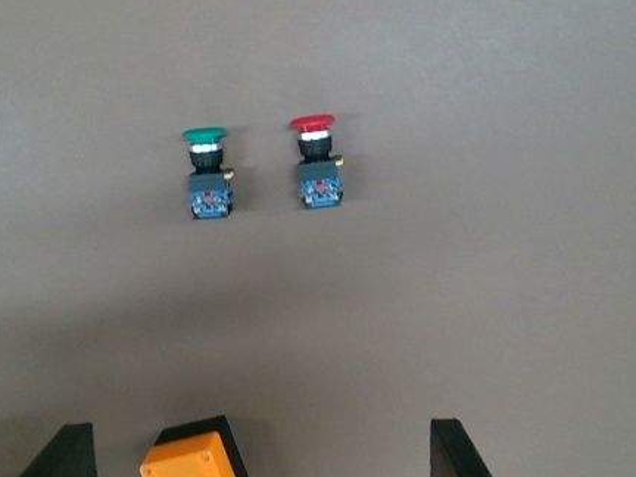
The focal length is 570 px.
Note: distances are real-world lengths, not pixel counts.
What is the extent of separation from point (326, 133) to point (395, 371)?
238 mm

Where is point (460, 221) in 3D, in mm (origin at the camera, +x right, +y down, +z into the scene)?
(128, -15, 517)

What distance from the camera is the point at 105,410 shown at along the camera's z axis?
0.584 meters

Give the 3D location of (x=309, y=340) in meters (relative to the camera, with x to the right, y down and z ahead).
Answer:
(-0.008, 0.098, 0.552)

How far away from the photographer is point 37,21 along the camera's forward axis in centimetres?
50.0

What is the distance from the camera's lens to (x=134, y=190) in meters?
0.529

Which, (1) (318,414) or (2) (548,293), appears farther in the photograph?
(1) (318,414)

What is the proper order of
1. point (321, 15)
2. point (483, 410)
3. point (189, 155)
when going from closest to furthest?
1. point (321, 15)
2. point (189, 155)
3. point (483, 410)

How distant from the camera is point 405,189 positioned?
513 millimetres

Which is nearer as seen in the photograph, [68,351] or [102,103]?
[102,103]

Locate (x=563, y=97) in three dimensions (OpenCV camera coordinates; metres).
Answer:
(0.209, -0.120, 0.486)

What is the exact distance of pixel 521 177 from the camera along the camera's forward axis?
0.504 metres

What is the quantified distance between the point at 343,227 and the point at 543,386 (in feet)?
0.799

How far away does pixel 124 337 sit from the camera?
1.851 ft

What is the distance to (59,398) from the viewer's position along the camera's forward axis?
22.99 inches

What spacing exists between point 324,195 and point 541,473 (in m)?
0.350

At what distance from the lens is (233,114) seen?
508 millimetres

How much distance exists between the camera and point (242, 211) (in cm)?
52.8

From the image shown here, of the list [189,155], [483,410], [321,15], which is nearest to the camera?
[321,15]

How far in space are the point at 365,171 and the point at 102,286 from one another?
0.279 m

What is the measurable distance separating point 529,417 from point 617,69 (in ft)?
1.069

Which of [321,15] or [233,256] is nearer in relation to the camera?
[321,15]

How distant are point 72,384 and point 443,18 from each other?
19.76 inches
